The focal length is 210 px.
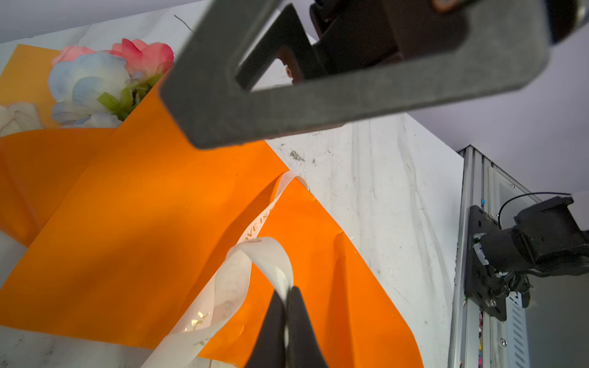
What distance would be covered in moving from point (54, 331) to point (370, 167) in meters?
0.43

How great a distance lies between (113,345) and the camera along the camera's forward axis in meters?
0.18

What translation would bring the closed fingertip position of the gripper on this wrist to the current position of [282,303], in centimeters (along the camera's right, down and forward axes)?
(-0.2, -0.6, -1.2)

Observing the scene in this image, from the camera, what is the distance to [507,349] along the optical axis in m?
0.31

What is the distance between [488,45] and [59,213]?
0.26 meters

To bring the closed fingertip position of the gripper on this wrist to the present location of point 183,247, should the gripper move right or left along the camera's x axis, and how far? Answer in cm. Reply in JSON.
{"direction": "left", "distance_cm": 10.3}

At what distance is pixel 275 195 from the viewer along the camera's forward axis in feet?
0.85

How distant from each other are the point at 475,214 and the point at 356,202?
0.934ft

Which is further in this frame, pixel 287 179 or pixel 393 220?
pixel 393 220

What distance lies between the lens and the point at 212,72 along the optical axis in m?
0.04

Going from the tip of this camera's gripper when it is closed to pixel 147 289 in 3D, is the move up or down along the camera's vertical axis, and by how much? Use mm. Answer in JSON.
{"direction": "down", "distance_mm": 36}

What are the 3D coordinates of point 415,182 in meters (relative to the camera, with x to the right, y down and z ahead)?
(0.259, 0.002, 0.423)

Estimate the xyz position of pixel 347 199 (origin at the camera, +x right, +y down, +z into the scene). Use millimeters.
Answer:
(96, 28, 344)

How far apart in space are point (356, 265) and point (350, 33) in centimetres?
22.8

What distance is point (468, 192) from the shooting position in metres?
0.47

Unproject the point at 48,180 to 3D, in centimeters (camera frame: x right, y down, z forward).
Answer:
(-19.7, 0.0, 16.9)

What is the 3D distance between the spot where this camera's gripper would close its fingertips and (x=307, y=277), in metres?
0.15

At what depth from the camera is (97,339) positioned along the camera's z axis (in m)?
0.16

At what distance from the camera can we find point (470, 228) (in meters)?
0.41

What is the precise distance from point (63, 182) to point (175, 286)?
0.12 meters

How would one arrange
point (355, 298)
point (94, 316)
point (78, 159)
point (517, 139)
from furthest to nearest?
point (517, 139)
point (355, 298)
point (78, 159)
point (94, 316)

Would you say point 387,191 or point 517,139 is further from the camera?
point 517,139

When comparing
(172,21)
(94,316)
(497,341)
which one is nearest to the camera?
(94,316)

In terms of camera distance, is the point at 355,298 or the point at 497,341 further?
the point at 497,341

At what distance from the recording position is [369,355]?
0.21 metres

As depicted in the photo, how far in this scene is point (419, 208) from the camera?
391mm

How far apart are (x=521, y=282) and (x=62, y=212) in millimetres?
614
